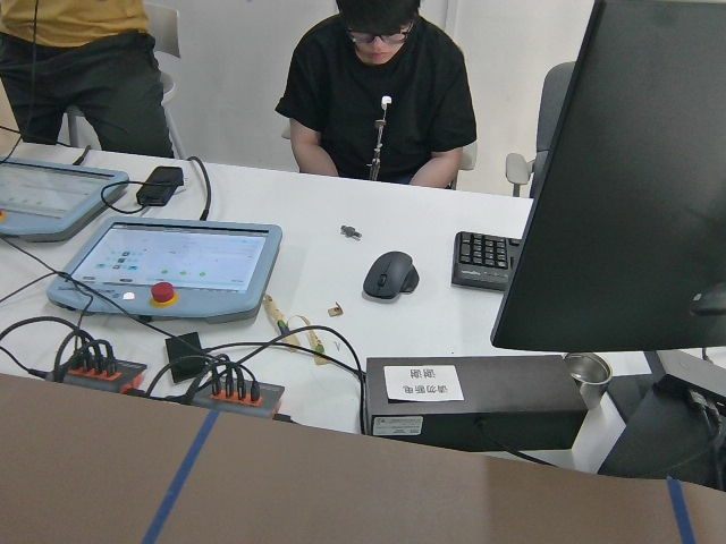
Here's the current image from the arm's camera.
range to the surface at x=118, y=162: 106.1 centimeters.
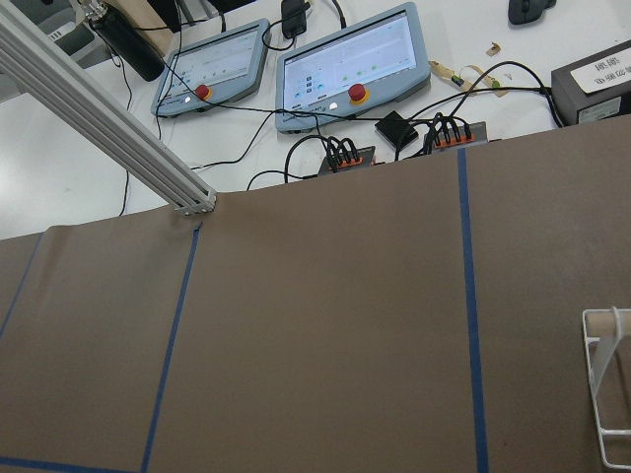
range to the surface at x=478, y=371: 44.6 centimeters.
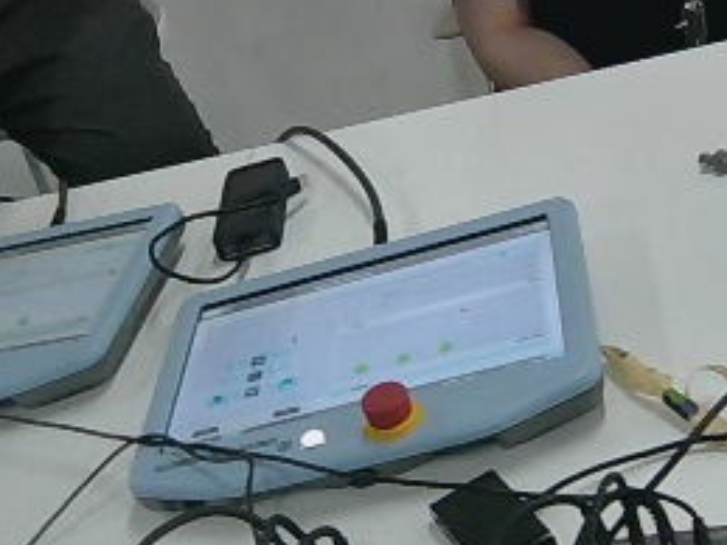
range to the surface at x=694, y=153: 95.7 centimeters.
